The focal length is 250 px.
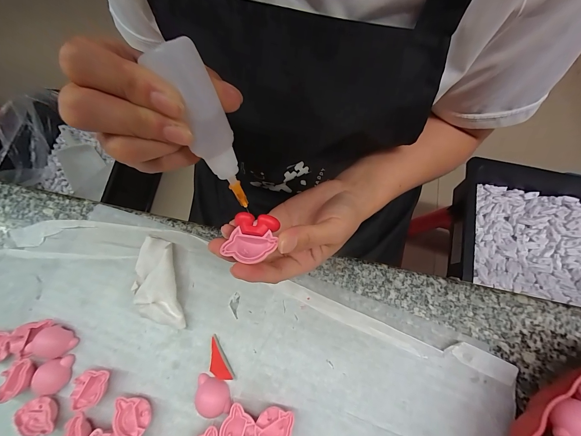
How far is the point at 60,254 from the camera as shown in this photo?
0.26m

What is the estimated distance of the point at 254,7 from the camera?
17.4 cm

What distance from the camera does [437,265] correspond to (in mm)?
974

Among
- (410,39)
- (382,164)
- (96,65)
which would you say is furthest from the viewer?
(382,164)

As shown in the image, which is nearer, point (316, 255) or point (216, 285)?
point (316, 255)

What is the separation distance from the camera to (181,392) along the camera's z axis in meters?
0.22

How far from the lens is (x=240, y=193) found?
155 mm

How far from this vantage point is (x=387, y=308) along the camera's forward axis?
0.24m

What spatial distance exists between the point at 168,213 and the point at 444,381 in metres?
1.08

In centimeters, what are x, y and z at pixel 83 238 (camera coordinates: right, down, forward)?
(-21.7, 2.1, 26.5)

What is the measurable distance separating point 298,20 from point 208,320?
256 millimetres

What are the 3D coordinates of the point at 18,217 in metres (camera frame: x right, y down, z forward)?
(-0.302, 0.000, 0.280)

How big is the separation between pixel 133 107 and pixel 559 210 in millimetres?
671

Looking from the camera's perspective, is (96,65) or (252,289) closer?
(96,65)

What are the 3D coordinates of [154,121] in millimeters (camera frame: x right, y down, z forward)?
(-61, -43, 112)

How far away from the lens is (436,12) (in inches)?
6.24

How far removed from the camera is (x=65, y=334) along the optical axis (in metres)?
0.23

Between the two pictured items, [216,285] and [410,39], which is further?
[216,285]

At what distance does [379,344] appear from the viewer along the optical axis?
0.22 m

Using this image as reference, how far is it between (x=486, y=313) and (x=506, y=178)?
393 millimetres

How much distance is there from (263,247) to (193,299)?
0.388ft

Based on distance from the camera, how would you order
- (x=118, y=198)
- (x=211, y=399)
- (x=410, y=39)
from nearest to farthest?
(x=410, y=39) < (x=211, y=399) < (x=118, y=198)

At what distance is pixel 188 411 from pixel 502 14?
1.193 feet
